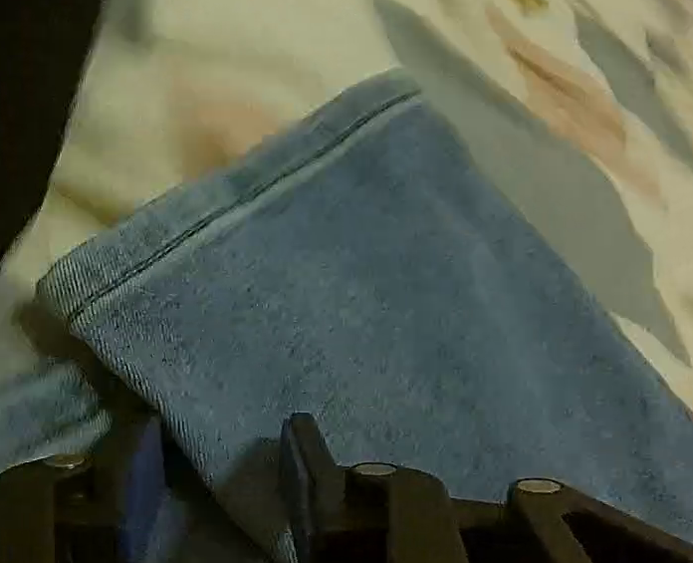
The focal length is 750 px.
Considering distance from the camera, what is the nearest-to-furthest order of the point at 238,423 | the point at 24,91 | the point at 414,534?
the point at 414,534 < the point at 238,423 < the point at 24,91

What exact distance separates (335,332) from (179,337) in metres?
0.039

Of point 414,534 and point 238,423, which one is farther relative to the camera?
point 238,423

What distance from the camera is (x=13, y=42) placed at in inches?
7.39

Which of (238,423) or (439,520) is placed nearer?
(439,520)

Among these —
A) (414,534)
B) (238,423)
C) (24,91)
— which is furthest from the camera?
(24,91)

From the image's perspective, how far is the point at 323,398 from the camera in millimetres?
170

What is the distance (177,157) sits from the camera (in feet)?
0.733

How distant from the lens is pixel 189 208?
0.172 metres

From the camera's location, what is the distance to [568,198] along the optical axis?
13.79 inches

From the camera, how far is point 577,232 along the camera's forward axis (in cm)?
33.4

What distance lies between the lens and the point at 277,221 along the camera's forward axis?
7.23 inches

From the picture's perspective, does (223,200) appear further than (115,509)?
Yes

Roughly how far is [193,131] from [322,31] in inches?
3.84

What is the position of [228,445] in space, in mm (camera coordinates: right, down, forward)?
(-24, 34, 152)

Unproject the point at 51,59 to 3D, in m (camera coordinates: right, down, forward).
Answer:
(-0.085, -0.066, 0.200)

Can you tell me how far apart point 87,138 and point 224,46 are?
0.243ft

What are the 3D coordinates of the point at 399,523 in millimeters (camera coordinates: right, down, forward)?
(7, 30, 89)

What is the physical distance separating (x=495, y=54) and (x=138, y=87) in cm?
24.6

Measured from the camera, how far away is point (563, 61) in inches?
18.85

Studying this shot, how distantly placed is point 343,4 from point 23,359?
0.744 ft

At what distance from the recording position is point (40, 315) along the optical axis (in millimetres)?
174
